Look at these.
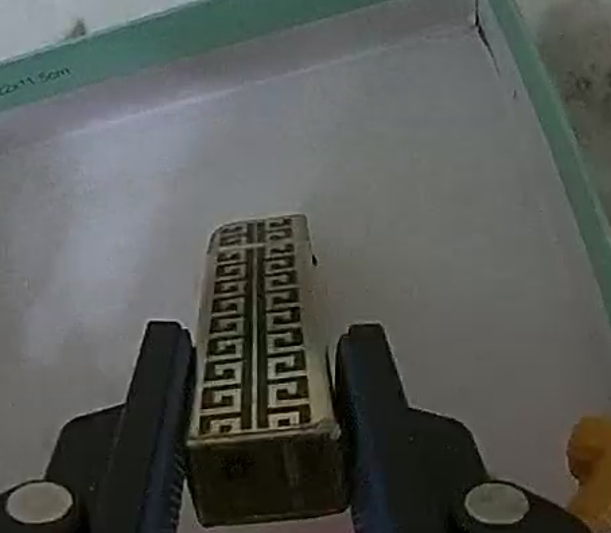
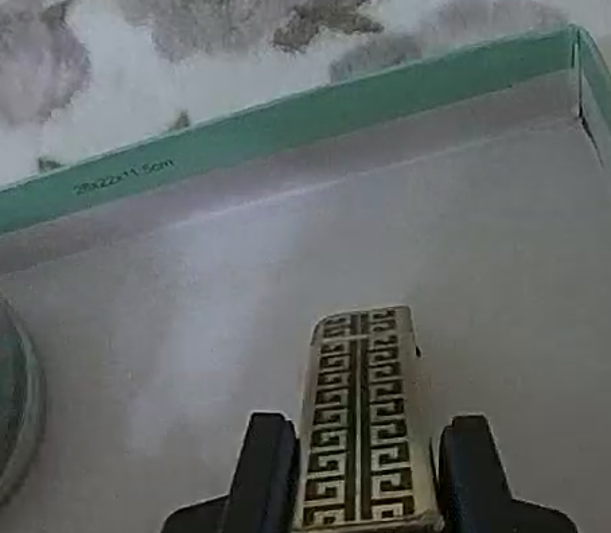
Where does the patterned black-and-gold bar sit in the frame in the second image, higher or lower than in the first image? lower
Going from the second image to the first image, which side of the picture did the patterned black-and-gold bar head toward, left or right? left
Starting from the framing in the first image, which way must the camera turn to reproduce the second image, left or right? left
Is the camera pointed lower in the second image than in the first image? no
